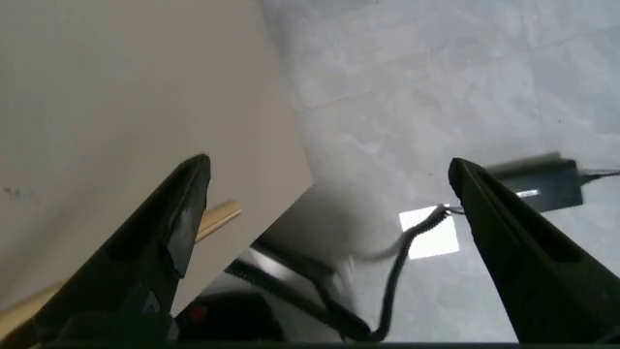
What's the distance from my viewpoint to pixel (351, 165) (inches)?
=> About 29.9 inches
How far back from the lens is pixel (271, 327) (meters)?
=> About 0.566 meters
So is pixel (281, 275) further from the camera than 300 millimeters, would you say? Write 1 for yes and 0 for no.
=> 1
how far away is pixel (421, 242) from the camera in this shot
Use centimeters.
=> About 75.2 centimeters
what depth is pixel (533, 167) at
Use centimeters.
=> About 68.6 centimeters
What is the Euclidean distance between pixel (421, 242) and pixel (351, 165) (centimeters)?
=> About 24.8 centimeters
